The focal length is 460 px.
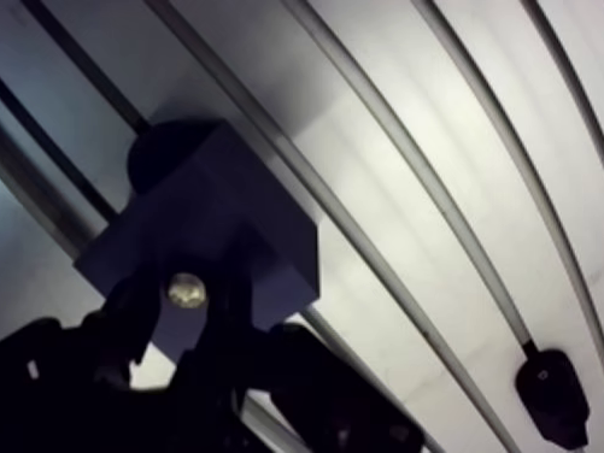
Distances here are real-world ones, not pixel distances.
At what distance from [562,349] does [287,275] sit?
0.740 ft

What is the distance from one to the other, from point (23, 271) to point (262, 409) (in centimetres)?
18.3

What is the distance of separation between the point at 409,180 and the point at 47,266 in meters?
0.21

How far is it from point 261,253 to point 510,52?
160 millimetres

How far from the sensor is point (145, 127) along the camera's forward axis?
0.23 meters

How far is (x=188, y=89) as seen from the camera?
216mm

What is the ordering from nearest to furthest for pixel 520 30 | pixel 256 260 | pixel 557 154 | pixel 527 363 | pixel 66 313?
1. pixel 256 260
2. pixel 520 30
3. pixel 557 154
4. pixel 66 313
5. pixel 527 363

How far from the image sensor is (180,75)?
0.699 feet

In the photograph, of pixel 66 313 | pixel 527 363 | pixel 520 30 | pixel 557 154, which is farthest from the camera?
pixel 527 363

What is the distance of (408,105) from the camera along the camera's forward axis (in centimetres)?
21.8

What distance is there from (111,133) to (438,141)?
0.553ft

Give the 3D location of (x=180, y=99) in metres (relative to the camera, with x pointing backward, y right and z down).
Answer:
(-0.218, -0.060, -0.063)

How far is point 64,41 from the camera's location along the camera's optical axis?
0.688ft

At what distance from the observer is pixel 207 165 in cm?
16.1

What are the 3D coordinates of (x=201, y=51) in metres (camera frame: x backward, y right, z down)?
(-0.214, -0.049, -0.088)

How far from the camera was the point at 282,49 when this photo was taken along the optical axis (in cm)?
20.8

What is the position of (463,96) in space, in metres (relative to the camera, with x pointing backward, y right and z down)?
(-0.215, 0.081, -0.065)

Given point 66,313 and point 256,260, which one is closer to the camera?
point 256,260

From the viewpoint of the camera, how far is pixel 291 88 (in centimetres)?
21.6

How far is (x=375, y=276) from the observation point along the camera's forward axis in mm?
257

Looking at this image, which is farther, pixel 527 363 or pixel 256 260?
pixel 527 363

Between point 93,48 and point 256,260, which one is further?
point 93,48

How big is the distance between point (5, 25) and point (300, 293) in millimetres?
212
